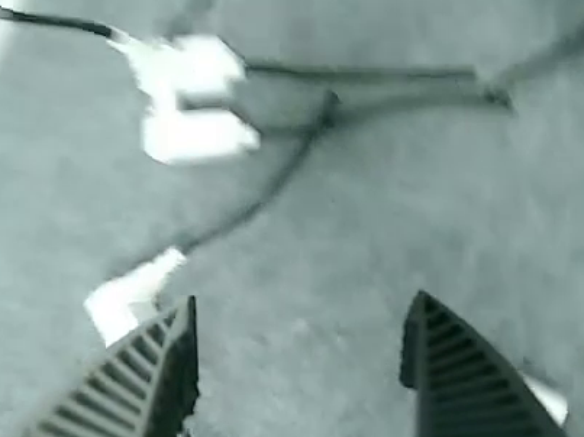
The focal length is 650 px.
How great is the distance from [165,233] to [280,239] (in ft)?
0.234

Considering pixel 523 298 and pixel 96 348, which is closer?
pixel 523 298

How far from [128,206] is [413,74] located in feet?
0.601

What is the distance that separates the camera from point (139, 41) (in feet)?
1.347

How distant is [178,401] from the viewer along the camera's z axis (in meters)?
0.109

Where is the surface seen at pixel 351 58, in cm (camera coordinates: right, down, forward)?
(3.3, -8.9, 36.3)

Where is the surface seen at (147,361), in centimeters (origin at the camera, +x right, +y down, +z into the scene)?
(-2.4, 2.3, 10.6)

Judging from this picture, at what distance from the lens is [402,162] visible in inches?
13.46

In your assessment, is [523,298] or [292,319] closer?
[523,298]

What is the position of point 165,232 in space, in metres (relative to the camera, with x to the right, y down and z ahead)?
(-0.074, 0.008, 0.380)

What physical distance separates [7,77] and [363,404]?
1.048ft

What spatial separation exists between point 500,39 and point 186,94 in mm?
168

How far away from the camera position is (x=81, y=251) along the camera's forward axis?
0.397 metres

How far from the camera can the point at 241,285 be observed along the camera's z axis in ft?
1.176

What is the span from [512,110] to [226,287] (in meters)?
0.175

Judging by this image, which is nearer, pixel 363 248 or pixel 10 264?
pixel 363 248

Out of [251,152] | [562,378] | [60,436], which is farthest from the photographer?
[251,152]

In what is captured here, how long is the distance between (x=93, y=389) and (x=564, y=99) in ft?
0.943

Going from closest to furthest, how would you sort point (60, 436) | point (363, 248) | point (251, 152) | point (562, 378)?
point (60, 436)
point (562, 378)
point (363, 248)
point (251, 152)

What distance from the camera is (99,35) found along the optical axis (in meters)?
0.425

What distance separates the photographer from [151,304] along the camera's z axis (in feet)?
1.225

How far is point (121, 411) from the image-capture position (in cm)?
9.3

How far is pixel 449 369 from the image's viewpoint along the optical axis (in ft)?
0.344
